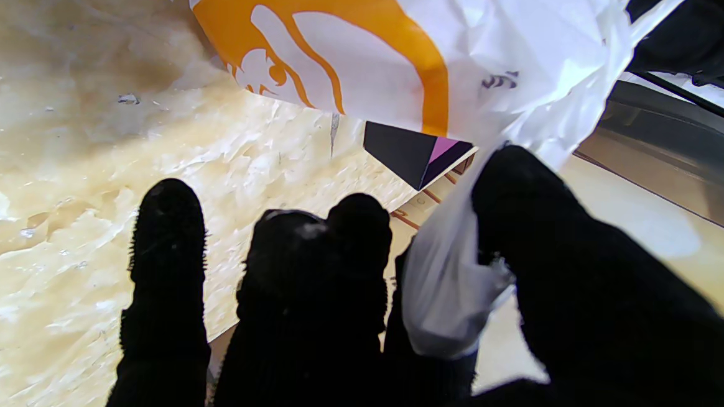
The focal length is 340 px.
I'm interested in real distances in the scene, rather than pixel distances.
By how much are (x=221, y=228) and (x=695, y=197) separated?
809 millimetres

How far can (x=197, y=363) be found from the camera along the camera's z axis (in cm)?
9.5

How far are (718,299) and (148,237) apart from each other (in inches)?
29.63

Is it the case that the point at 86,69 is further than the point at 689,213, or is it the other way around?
the point at 689,213

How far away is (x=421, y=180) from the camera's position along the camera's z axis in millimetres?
314

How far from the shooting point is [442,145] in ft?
1.136

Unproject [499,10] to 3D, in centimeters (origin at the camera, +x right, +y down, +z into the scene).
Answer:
(3.5, -4.9, 8.8)

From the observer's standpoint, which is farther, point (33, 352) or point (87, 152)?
point (33, 352)

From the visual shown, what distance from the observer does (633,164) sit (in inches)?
27.75

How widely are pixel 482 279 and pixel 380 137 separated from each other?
25.9cm

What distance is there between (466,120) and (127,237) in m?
0.222

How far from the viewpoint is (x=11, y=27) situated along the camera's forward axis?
0.375 ft

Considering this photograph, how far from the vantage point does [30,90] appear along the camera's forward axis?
5.11 inches

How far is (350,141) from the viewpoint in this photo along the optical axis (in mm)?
335

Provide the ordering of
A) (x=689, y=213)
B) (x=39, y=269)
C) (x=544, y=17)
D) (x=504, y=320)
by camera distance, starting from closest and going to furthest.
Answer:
(x=544, y=17) < (x=39, y=269) < (x=504, y=320) < (x=689, y=213)

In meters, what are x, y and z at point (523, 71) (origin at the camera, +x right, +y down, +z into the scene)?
(0.043, -0.035, 0.093)

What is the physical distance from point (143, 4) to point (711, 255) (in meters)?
0.801

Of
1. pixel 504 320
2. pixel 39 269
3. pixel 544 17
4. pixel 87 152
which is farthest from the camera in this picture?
pixel 504 320

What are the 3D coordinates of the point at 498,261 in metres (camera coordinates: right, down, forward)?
(0.031, 0.013, 0.081)

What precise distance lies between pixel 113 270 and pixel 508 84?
26.0 cm

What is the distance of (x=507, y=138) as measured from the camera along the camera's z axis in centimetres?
9.8

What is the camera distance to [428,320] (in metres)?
0.089

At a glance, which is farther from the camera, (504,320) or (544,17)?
(504,320)
